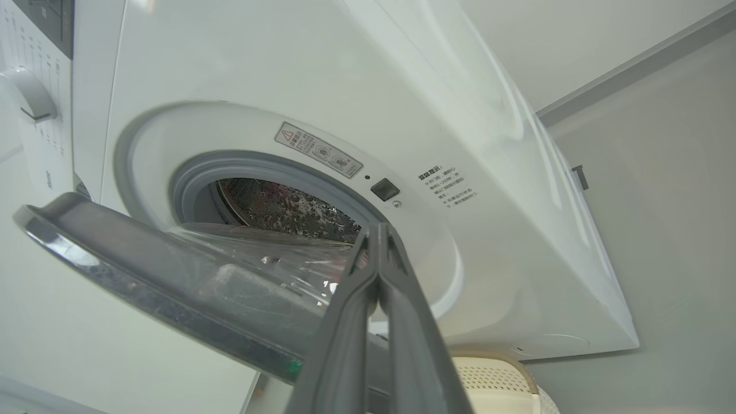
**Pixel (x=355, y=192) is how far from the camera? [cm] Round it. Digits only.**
22

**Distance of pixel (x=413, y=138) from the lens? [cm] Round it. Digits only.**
18

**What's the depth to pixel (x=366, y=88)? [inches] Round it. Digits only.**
7

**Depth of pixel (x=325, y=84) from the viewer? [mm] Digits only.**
171

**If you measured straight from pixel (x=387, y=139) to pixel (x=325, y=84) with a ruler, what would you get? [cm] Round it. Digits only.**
5

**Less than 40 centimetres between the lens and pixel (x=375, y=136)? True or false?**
true

